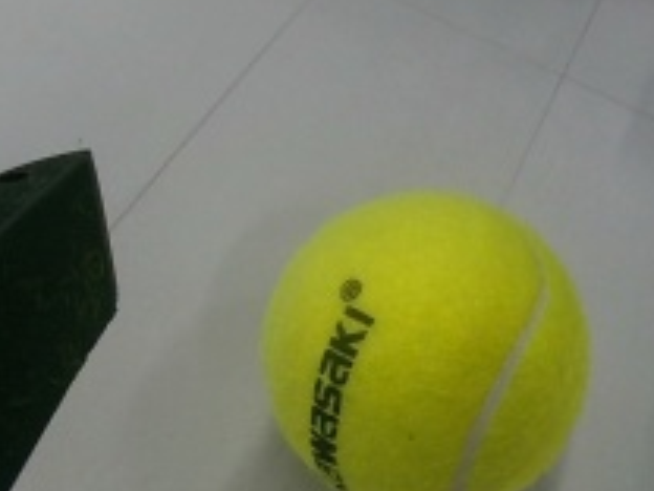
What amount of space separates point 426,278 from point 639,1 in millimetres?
206

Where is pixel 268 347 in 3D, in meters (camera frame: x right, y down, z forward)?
(-0.011, 0.020, 0.136)

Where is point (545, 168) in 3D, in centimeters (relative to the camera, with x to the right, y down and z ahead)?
(7.0, -2.5, 21.4)

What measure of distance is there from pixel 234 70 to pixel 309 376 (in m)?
0.13

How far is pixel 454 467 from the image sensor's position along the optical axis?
0.12 metres

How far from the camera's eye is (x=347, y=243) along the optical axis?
12.7 centimetres

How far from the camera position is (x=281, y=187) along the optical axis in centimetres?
20.2

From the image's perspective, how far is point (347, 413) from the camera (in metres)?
0.12

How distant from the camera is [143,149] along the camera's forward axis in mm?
205

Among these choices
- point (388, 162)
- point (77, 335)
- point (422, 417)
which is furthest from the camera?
point (388, 162)

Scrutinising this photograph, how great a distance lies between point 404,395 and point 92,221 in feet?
0.18

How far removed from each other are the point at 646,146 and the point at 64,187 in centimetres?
19.8

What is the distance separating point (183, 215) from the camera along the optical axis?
0.20 metres

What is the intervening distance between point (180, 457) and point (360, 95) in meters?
0.12

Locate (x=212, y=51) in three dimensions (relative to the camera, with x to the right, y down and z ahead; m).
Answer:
(-0.037, -0.063, 0.227)

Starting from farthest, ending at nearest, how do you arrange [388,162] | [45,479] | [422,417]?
[388,162] → [45,479] → [422,417]

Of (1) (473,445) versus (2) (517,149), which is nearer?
(1) (473,445)

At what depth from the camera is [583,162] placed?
0.711 ft

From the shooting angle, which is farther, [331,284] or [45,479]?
[45,479]

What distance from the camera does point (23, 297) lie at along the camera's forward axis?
76mm

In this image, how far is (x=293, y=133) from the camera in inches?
8.39

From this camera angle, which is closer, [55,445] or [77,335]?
[77,335]

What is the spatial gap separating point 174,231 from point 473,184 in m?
0.09
